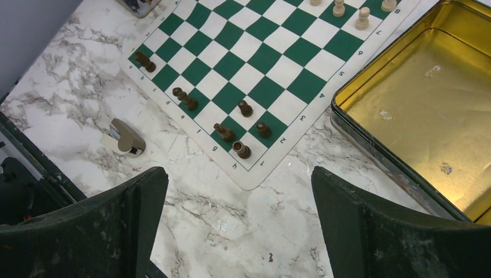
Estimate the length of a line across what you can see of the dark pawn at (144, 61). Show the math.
True size ~ 3.7 cm
Edge pixels: (135, 53), (154, 70)
Apparent size = sqrt((154 - 135)**2 + (70 - 53)**2) = 25 px
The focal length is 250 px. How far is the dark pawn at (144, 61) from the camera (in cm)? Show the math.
Distance = focal length * true size / apparent size = 250 * 3.7 / 25 = 37.0 cm
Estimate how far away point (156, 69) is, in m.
0.402
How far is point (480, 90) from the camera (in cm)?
26.3
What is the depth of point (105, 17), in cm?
48.1
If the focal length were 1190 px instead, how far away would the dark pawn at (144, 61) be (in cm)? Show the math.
Distance = focal length * true size / apparent size = 1190 * 3.7 / 25 = 176.1 cm
